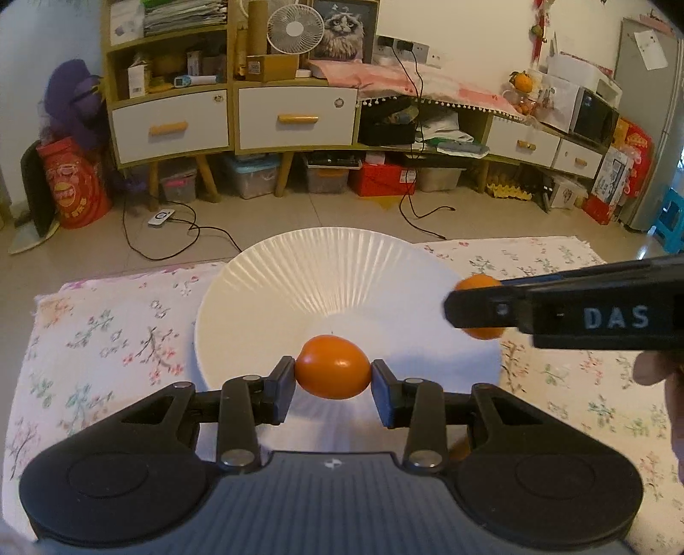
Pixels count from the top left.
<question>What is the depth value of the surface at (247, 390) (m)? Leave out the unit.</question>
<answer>0.098</answer>
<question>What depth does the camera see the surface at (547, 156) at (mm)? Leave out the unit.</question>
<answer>1120</answer>
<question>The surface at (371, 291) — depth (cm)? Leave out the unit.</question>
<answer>26.8</answer>
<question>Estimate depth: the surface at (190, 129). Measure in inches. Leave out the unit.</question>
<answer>30.6</answer>
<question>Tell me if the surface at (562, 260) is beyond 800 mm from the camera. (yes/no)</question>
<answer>no</answer>
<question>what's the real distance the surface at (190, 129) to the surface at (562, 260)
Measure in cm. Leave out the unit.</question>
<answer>95.4</answer>
